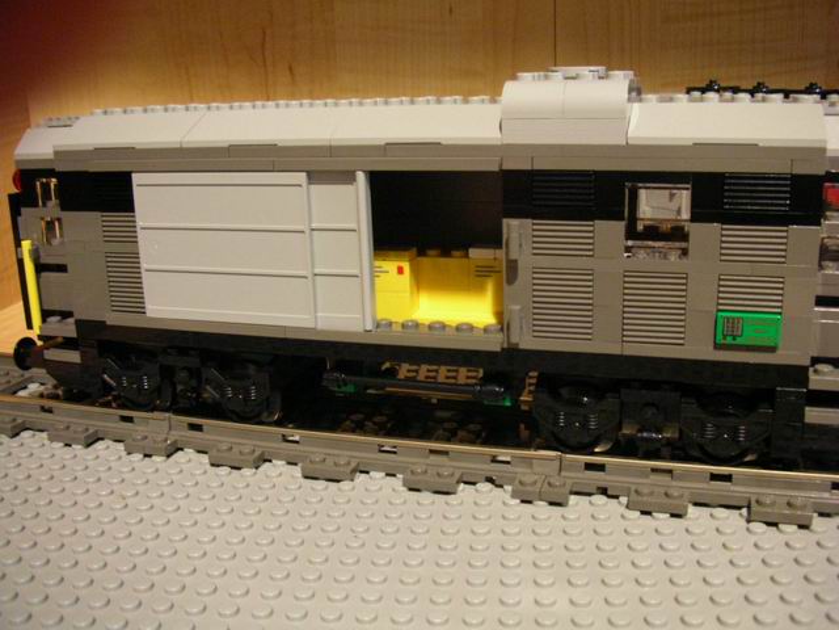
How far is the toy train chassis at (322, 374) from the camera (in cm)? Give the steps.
Opposite edges: (47, 369), (802, 417)
True size: about 24.3 cm
Apparent size = sqrt((802 - 47)^2 + (417 - 369)^2) = 757 px
Focal length: about 850 px
Depth = focal length * true size / apparent size = 850 * 24.3 / 757 = 27.3 cm
